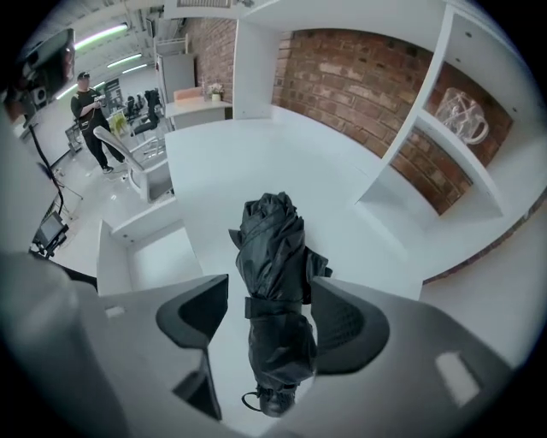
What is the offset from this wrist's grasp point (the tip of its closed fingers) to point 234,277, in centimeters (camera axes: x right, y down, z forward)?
(-4.9, 3.6, 6.8)

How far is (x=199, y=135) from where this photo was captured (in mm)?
433

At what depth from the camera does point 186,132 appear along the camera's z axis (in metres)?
0.452

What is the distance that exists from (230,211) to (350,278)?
25.5 cm

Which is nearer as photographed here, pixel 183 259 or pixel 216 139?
pixel 183 259

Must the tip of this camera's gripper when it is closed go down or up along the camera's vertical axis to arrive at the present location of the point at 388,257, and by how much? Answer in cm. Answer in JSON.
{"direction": "down", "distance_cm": 4.2}

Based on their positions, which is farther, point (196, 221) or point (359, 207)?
point (359, 207)

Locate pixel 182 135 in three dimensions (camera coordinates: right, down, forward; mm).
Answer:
(-379, -338, 427)

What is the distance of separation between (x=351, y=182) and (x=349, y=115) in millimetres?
335

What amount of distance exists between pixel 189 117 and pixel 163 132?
2.436 metres

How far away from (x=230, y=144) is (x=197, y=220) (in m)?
0.319

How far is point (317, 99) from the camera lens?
0.487 m

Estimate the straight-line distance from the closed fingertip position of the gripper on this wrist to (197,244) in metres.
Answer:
0.146

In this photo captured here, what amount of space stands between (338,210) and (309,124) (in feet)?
1.551

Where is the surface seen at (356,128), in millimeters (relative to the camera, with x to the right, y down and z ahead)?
(360, -374, 436)

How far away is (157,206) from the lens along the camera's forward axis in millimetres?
270

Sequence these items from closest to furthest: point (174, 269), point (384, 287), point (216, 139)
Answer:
point (384, 287) < point (174, 269) < point (216, 139)

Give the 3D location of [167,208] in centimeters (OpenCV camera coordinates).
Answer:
(-27.7, -2.1, 28.8)

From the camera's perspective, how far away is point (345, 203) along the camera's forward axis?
0.311m

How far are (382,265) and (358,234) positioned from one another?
86 mm

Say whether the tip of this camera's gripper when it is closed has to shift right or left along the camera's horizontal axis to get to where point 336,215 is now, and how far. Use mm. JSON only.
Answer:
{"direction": "right", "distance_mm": 153}

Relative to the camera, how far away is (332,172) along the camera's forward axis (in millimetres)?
394

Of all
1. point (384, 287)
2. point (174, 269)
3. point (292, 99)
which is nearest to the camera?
point (384, 287)

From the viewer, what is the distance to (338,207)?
0.296 metres

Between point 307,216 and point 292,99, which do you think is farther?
point 292,99

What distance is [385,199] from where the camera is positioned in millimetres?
330

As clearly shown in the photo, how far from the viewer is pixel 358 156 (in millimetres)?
425
